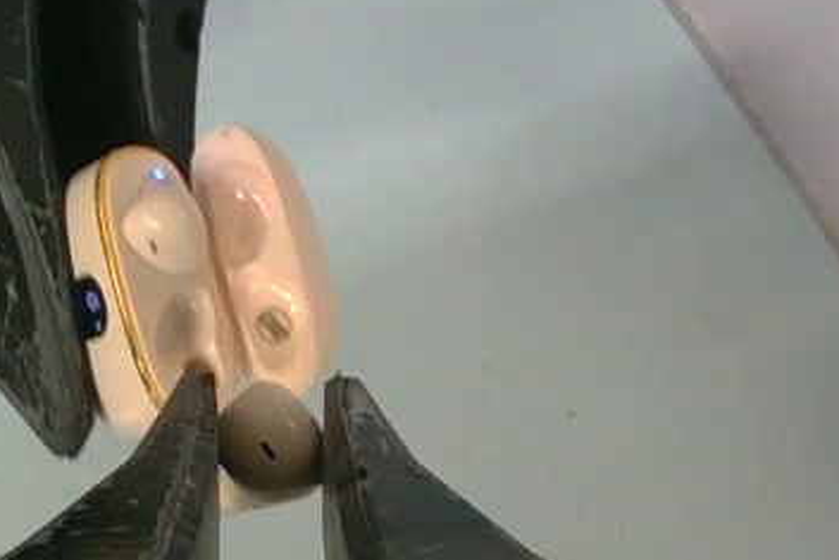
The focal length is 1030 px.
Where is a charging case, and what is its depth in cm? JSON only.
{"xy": [206, 287], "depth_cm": 19.2}
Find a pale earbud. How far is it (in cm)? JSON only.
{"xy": [268, 430], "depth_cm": 14.5}
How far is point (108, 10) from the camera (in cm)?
21.5
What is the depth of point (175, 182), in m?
0.190
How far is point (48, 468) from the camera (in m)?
0.523
